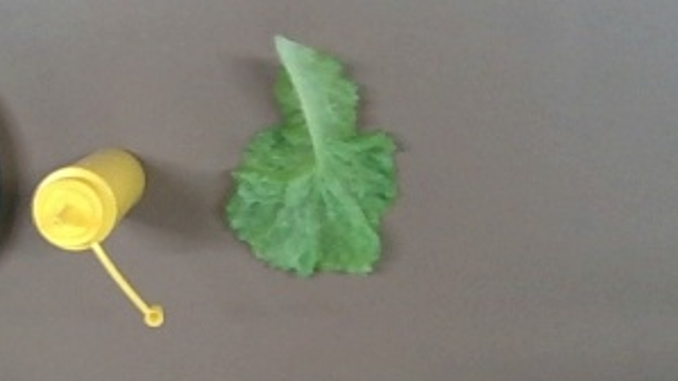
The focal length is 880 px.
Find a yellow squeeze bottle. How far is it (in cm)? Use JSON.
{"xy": [80, 202], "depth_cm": 48.8}
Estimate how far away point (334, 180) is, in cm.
60.1
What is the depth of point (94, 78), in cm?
62.8
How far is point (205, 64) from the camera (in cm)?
61.9
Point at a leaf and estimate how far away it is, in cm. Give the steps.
Position in the image: (316, 184)
Endpoints: (289, 271), (349, 79)
Size in the image = √((349 - 289)² + (271 - 79)²) = 201 px
True size ≈ 14.2 cm
Depth = focal length × true size / size in the image = 880 × 14.2 / 201 = 62.2 cm
